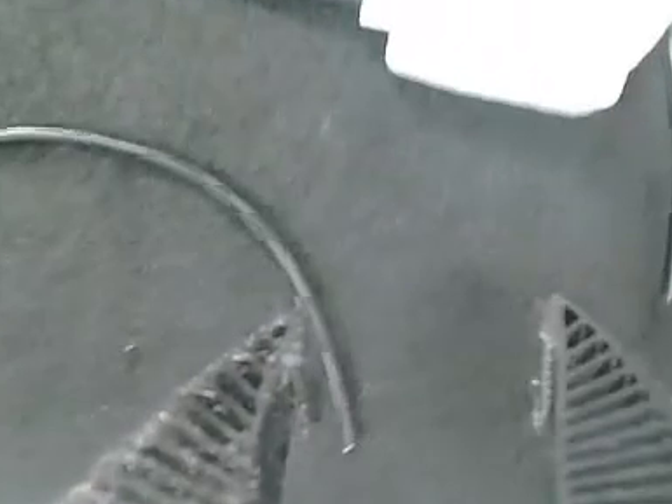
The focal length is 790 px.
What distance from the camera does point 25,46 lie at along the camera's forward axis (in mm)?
164

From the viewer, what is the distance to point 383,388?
177 millimetres

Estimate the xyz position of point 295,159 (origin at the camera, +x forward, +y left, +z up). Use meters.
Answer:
(0.172, 0.009, 0.020)

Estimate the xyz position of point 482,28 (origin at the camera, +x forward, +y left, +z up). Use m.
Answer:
(0.156, -0.029, 0.045)

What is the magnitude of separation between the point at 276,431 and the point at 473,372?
78 mm

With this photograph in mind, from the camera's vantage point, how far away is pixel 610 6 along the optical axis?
149mm

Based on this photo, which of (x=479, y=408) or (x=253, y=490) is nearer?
(x=253, y=490)

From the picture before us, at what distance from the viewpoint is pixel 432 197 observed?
0.576ft

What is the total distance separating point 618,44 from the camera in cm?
15.2

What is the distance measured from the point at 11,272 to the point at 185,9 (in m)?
0.07

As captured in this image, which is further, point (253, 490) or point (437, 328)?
point (437, 328)

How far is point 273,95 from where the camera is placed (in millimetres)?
170

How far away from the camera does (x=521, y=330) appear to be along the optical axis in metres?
0.18

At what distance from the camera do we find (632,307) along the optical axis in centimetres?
18.3

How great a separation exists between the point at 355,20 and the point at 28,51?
0.220 feet

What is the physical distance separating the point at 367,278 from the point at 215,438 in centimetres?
7.8

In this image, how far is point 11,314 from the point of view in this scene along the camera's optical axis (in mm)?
167

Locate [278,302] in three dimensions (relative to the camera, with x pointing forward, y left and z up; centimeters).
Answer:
(17.3, 1.2, -1.1)

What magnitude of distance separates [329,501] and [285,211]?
0.212 ft

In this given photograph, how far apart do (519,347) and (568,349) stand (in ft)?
0.22

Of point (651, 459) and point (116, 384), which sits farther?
point (116, 384)
